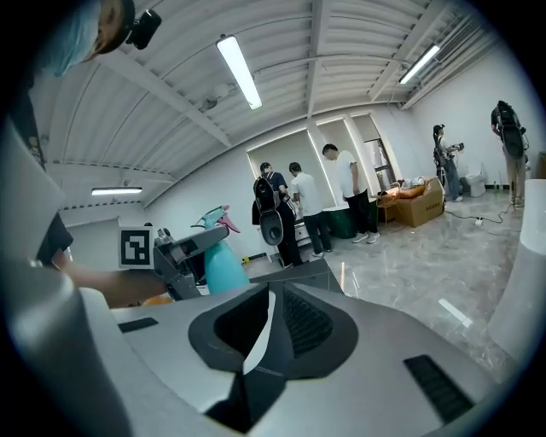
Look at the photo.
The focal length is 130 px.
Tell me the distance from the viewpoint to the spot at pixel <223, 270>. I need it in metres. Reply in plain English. About 0.22 m from the camera.
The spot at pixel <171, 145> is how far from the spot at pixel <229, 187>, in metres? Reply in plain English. Somewhere around 1.59 m.
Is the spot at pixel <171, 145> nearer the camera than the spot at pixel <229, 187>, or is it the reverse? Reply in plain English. The spot at pixel <171, 145> is closer.
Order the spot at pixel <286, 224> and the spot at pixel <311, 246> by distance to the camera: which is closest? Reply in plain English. The closer one is the spot at pixel <286, 224>.
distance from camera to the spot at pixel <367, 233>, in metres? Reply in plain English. Approximately 1.98 m.
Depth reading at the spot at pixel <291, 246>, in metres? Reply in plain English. Around 1.89 m.
